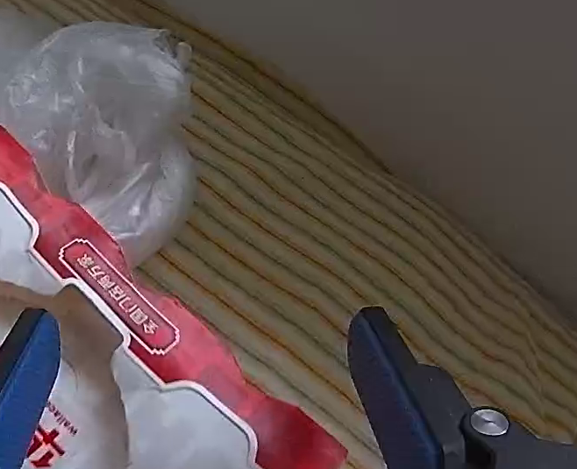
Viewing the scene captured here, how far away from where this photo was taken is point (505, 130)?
0.201 m

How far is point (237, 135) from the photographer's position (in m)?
0.223

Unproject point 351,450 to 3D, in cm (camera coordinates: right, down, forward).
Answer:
(2.3, 7.2, 17.0)

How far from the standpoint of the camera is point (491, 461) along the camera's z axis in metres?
0.074

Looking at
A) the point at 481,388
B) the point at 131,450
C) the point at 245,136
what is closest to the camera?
the point at 131,450

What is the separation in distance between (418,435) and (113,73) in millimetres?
134

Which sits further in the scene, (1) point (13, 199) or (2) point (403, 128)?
(2) point (403, 128)

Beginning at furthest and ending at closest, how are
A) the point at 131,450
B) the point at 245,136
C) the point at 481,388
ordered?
the point at 245,136 > the point at 481,388 > the point at 131,450

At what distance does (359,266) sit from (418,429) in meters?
0.127

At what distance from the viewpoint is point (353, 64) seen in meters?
0.220

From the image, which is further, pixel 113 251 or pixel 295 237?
pixel 295 237

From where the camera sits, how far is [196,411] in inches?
4.42

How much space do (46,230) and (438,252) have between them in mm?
159

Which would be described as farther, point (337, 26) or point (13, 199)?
point (337, 26)

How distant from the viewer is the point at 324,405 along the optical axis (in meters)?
0.176

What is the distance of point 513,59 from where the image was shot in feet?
0.592

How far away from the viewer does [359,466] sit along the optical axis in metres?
0.168

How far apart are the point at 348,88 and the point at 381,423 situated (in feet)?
0.542

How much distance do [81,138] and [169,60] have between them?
0.121 ft

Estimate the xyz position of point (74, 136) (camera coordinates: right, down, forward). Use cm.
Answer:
(-6.5, -2.9, 15.3)

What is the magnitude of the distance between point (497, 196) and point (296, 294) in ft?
0.325

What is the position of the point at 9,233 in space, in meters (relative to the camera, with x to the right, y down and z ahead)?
(-0.069, 0.001, 0.121)

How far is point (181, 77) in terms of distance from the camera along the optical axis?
0.534ft
